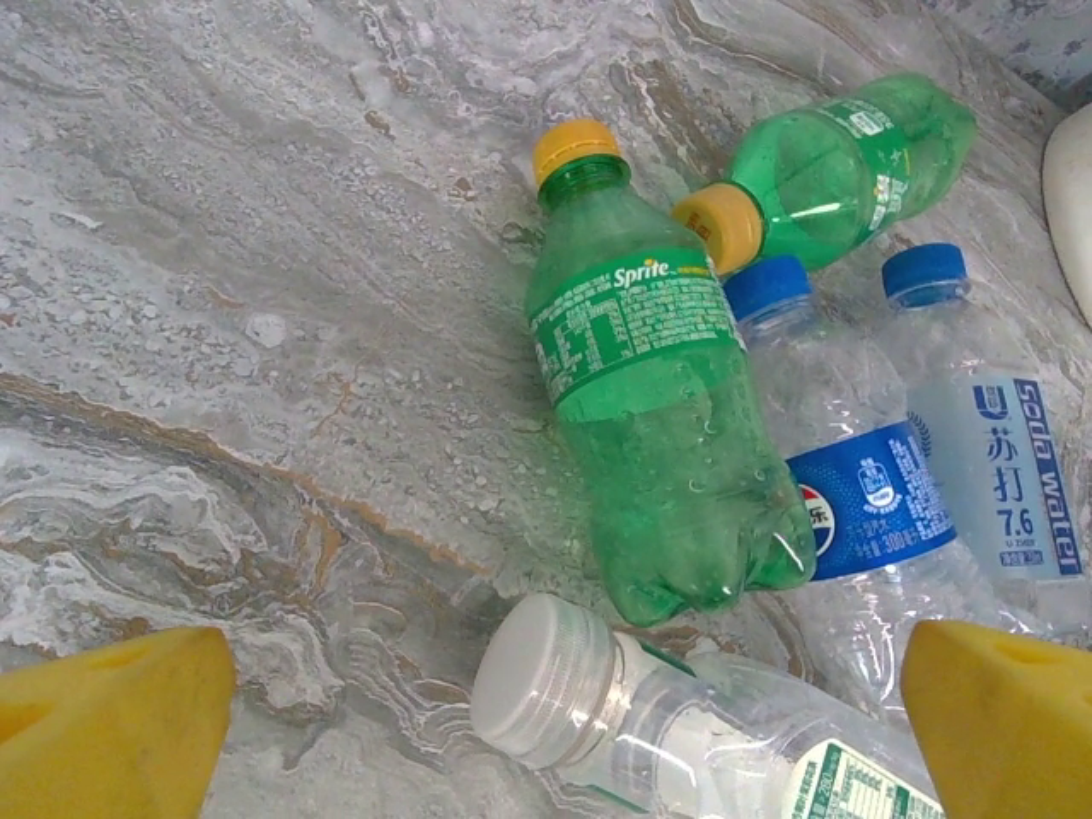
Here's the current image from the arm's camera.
Quick one: is the green bottle near column 700, row 516 under 0.028 m wide? Yes or no?
Answer:
no
Please report the distance between the lens and the green bottle near column 700, row 516. (Unit: m) Roughly is fine. Tell me briefly.
Answer:
Close to 0.17 m.
